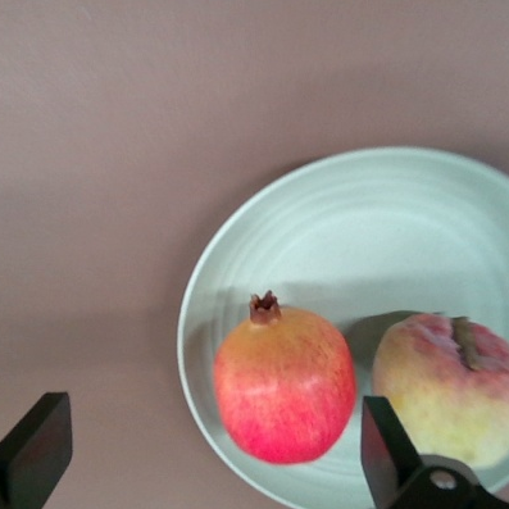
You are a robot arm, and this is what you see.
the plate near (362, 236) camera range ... 289 mm
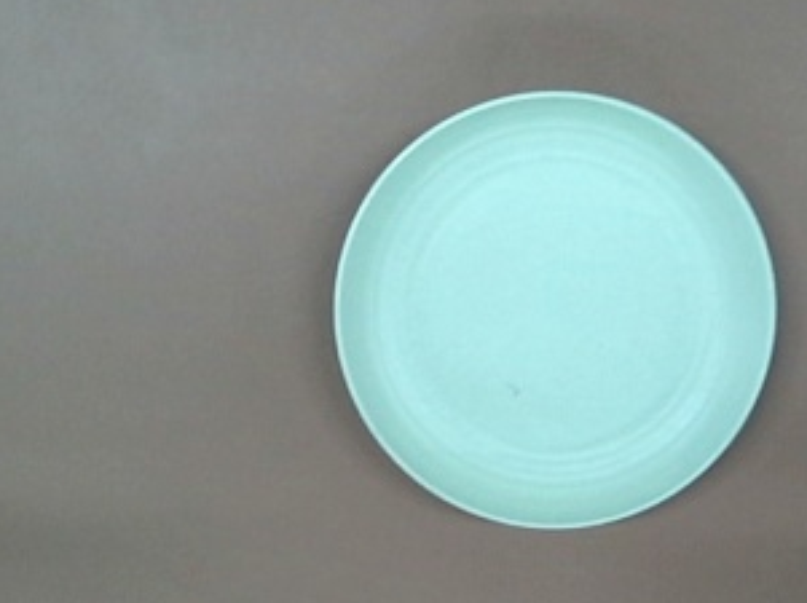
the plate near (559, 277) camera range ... 554 mm
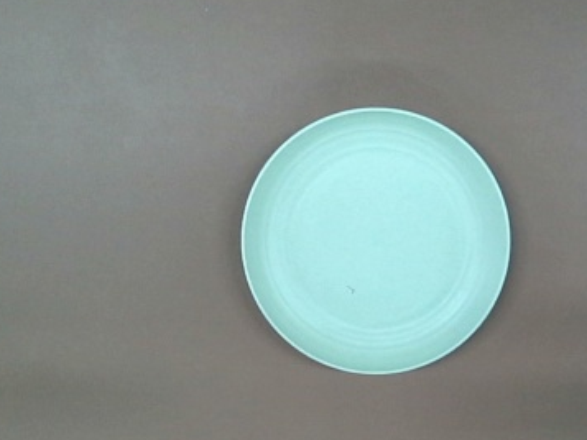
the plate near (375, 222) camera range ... 557 mm
